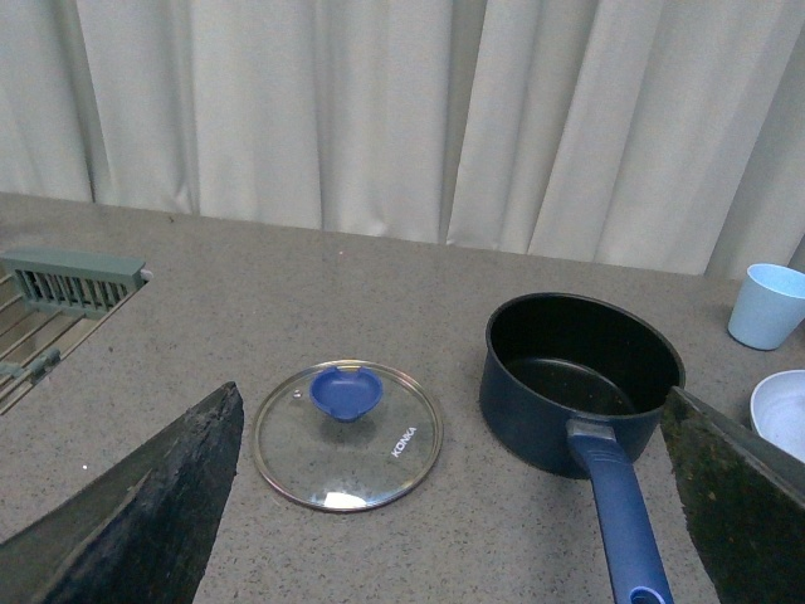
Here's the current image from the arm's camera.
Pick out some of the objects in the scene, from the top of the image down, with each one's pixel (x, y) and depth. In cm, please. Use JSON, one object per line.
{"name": "dish drying rack", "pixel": [52, 300], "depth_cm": 69.5}
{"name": "light blue cup", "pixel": [769, 306], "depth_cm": 56.2}
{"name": "black saucepan", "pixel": [575, 386], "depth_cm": 51.1}
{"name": "white bowl", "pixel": [777, 403], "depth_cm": 49.9}
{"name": "glass pot lid", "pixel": [340, 436], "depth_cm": 44.1}

